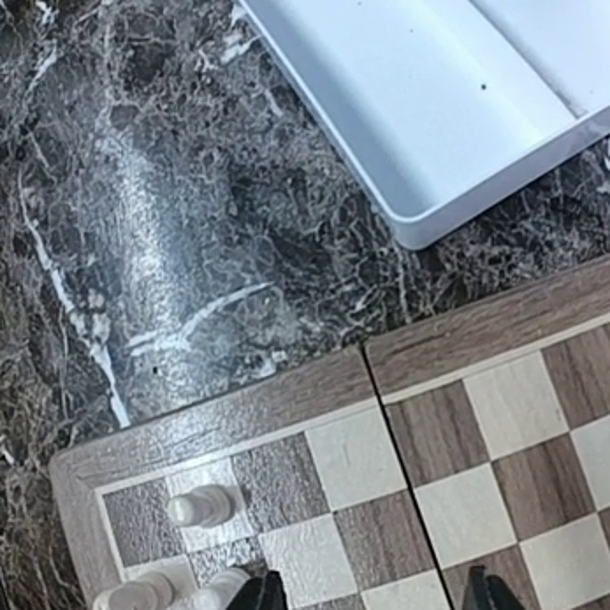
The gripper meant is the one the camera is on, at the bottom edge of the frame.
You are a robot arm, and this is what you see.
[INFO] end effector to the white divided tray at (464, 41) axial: 23 centimeters
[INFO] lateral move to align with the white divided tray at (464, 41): right 4 centimeters
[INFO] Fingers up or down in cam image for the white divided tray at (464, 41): up
